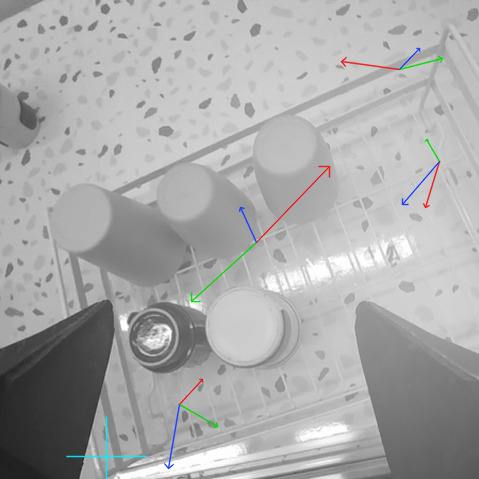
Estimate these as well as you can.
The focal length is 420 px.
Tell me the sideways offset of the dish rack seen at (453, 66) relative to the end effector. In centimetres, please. right by 19.1
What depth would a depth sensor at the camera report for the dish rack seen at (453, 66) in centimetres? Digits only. 36.2
